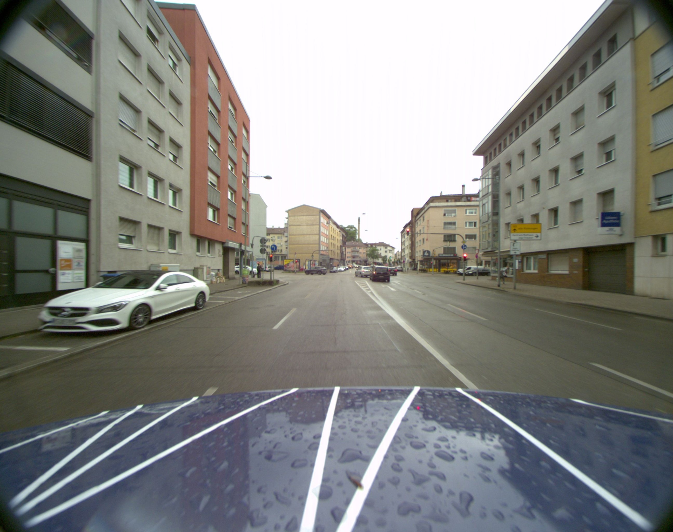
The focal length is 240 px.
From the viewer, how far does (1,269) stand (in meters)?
6.86

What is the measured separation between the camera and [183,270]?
15405 millimetres

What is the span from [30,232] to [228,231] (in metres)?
14.4

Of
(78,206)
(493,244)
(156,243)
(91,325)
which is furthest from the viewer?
(493,244)

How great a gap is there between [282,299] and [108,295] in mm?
7159

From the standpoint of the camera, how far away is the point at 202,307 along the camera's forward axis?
28.7ft

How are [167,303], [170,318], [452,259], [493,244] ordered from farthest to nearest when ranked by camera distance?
[452,259], [493,244], [170,318], [167,303]

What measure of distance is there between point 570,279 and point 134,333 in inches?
908

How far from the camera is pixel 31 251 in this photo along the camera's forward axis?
7.58 m

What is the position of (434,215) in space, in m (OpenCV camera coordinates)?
(21.64, -11.95, 52.98)

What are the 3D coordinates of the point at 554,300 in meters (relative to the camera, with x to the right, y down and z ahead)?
(11.51, 1.69, 12.55)

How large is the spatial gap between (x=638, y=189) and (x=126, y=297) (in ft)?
71.7

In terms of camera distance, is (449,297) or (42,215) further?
(449,297)

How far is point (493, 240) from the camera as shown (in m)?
24.5

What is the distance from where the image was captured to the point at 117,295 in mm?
6092

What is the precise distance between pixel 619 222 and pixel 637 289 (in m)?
3.51

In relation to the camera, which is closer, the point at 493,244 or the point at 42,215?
the point at 42,215

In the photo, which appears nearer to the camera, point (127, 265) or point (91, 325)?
point (91, 325)

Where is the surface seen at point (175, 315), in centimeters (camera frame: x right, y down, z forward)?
(-502, 144, 732)

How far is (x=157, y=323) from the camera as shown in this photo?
7.08 metres

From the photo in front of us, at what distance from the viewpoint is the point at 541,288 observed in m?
17.4

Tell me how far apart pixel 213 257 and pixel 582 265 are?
1033 inches

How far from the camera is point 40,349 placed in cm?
479
